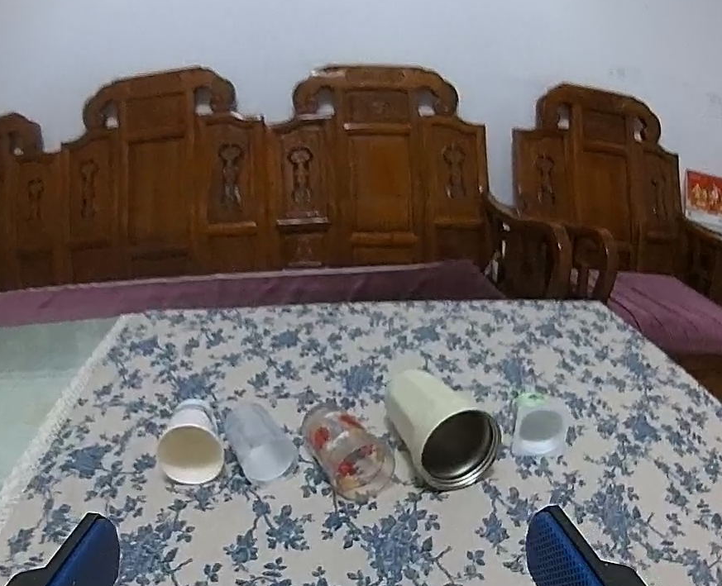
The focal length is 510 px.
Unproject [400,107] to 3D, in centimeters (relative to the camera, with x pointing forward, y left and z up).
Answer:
(156.7, -13.3, 60.4)

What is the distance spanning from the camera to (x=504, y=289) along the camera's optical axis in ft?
4.633

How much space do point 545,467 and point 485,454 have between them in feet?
0.269

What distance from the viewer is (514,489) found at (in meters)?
0.481

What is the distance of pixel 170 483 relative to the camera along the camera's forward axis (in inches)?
18.84

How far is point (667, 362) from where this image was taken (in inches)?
30.18

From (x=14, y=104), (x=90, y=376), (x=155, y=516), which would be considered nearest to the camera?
(x=155, y=516)

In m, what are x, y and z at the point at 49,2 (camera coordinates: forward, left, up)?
(1.350, 1.059, 1.096)

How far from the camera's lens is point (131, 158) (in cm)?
151.0

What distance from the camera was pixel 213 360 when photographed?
2.450ft

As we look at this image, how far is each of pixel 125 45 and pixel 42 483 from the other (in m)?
1.511

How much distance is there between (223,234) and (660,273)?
154.8cm

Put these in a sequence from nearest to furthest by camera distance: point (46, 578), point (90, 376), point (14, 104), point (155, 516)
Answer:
point (46, 578), point (155, 516), point (90, 376), point (14, 104)

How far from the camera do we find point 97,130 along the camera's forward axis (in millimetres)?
1488

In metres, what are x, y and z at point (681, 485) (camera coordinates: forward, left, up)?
(0.471, -0.376, -0.203)

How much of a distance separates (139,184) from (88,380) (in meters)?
1.023

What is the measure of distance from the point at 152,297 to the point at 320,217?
568 millimetres

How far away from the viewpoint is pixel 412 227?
160.9 centimetres

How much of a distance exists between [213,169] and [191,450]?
123.9cm

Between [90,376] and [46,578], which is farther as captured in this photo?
[90,376]

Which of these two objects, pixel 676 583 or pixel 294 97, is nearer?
pixel 676 583

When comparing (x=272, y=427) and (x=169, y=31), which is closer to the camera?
(x=272, y=427)

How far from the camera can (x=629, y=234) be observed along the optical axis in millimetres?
1660
